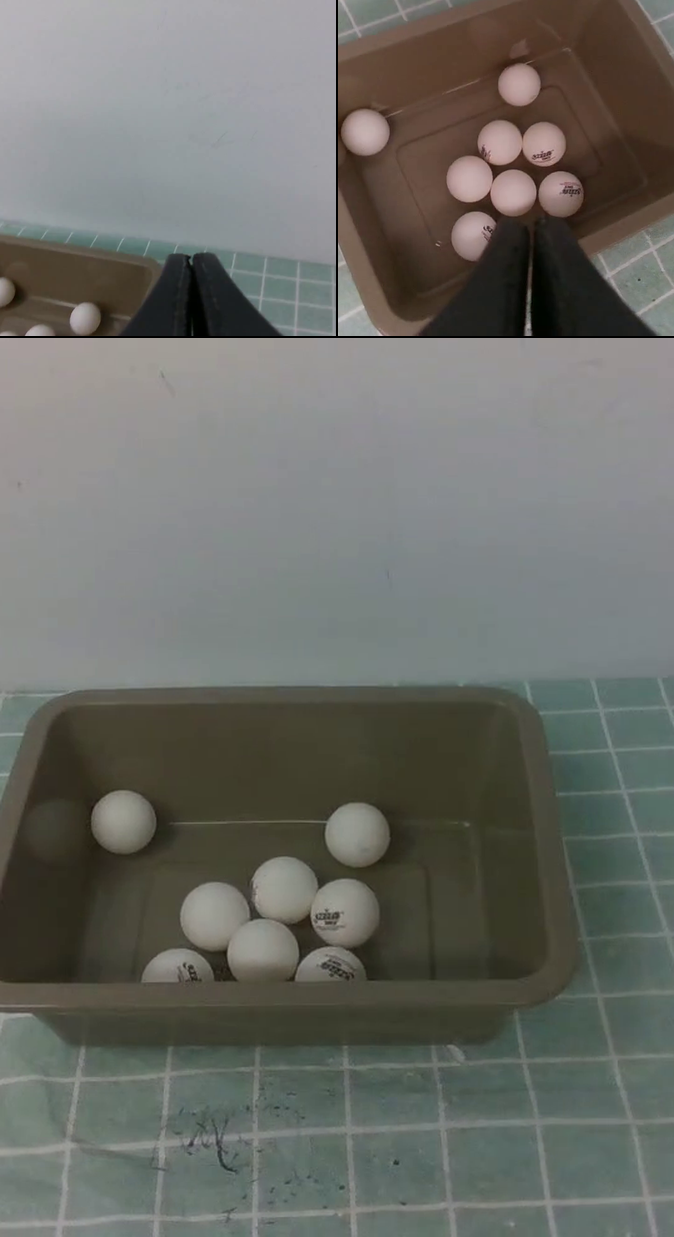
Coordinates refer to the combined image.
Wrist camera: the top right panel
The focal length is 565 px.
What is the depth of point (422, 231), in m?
0.48
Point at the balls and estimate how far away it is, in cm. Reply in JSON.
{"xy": [512, 191], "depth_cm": 47.5}
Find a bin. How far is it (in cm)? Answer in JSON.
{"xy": [641, 60], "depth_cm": 51.0}
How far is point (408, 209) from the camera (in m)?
0.49
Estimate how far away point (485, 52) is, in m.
0.52
